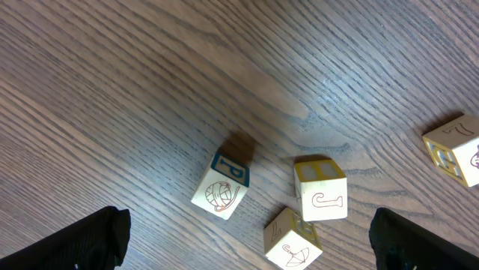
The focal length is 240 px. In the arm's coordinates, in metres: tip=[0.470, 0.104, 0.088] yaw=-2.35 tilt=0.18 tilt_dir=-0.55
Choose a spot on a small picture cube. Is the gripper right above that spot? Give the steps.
Small picture cube: at (220, 192)
Going straight down, the gripper lands at: (244, 145)
Gap right in the picture ~ -0.014 m
Gap up in the picture ~ -0.023 m
Picture right, in the arm's axes = (cos(yaw), sin(yaw)) = (cos(-2.35), sin(-2.35)) = (-0.703, -0.711)
Picture up, in the arm's axes = (-sin(yaw), cos(yaw)) = (0.711, -0.703)
Move = gap right * picture right + gap up * picture up = -0.014 * (-0.703, -0.711) + (-0.023) * (0.711, -0.703) = (-0.007, 0.026) m
Target = tip + move = (0.470, 0.104) + (-0.007, 0.026) = (0.463, 0.130) m
Distance to move = sqrt((-0.007)**2 + 0.026**2) = 0.027 m
Lined up (within 0.02 m)? 0.027 >= 0.02, so no
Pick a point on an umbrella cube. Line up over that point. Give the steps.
Umbrella cube: at (293, 248)
Going straight down, the gripper lands at: (244, 145)
Gap right in the picture ~ 0.038 m
Gap up in the picture ~ -0.067 m
Picture right, in the arm's axes = (cos(yaw), sin(yaw)) = (cos(-2.35), sin(-2.35)) = (-0.703, -0.711)
Picture up, in the arm's axes = (-sin(yaw), cos(yaw)) = (0.711, -0.703)
Move = gap right * picture right + gap up * picture up = 0.038 * (-0.703, -0.711) + (-0.067) * (0.711, -0.703) = (-0.074, 0.020) m
Target = tip + move = (0.470, 0.104) + (-0.074, 0.020) = (0.396, 0.124) m
Distance to move = sqrt((-0.074)**2 + 0.020**2) = 0.077 m
Lined up to begin with (within 0.02 m)? 0.077 >= 0.02, so no
